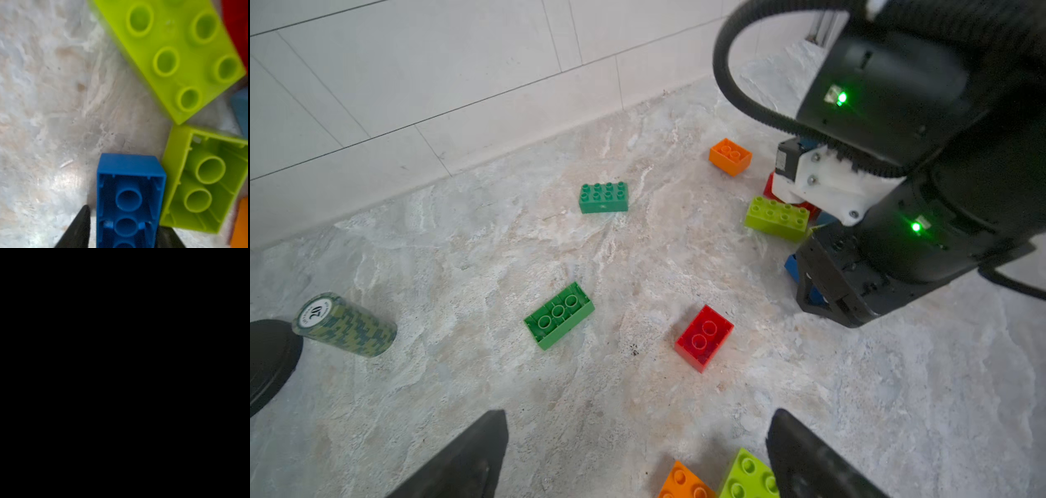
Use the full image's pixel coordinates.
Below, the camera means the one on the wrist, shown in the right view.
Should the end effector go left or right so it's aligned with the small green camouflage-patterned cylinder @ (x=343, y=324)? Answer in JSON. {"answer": "left"}
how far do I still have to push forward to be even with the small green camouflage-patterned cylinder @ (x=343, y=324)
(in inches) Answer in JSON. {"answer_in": 5.6}
